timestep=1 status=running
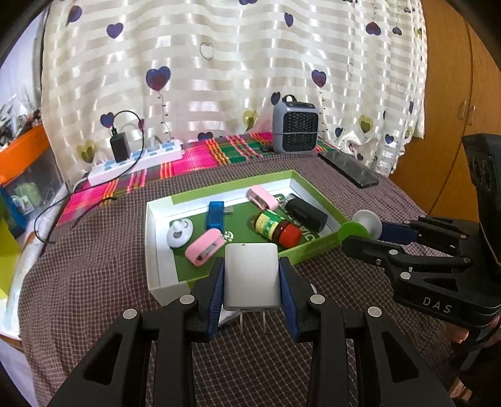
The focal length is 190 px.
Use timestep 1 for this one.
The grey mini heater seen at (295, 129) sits 39.5cm from the camera.
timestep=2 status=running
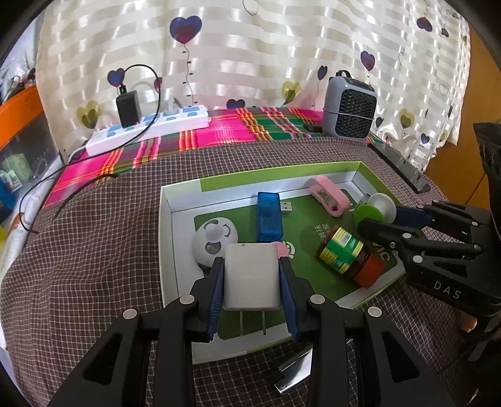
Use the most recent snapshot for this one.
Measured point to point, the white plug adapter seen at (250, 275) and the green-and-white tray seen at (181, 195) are 10.9cm apart.
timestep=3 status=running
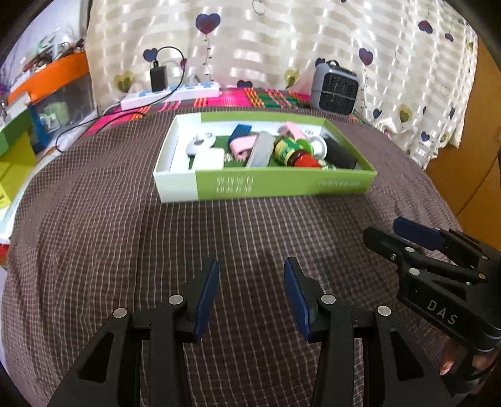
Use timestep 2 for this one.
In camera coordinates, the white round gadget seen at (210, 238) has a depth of 14.2cm.
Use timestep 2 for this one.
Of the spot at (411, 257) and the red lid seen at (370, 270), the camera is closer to the spot at (411, 257).
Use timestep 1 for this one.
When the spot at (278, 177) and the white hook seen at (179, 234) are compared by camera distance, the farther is the spot at (278, 177).
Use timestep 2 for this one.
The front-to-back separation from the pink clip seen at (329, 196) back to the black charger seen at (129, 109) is 7.6cm.
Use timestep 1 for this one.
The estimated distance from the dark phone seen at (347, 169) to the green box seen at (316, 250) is 27.0cm.
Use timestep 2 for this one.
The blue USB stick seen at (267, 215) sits 16.8cm from the camera.
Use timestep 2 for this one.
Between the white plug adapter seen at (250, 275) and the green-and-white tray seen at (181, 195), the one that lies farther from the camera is the green-and-white tray.
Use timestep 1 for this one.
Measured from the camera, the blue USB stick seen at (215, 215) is 25.6cm away.
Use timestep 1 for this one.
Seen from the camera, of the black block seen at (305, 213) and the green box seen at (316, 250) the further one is the black block.
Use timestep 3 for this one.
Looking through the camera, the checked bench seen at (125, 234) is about 14.8cm away.
